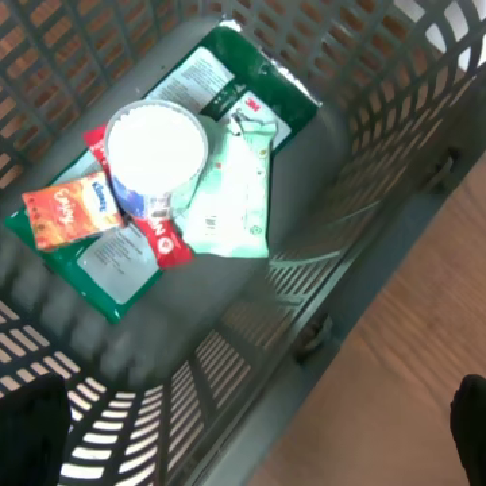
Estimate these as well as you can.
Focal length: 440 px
**Which way does the pale green pouch at pixel 222,224 slide in the picture if it's pulled toward the orange Kleenex pack at pixel 72,209, right or left?**
left

**Which direction, left or right, would the orange Kleenex pack at pixel 72,209 need to go to end up on the other side of the red packet at pixel 174,254 as seen by the camera?**
right

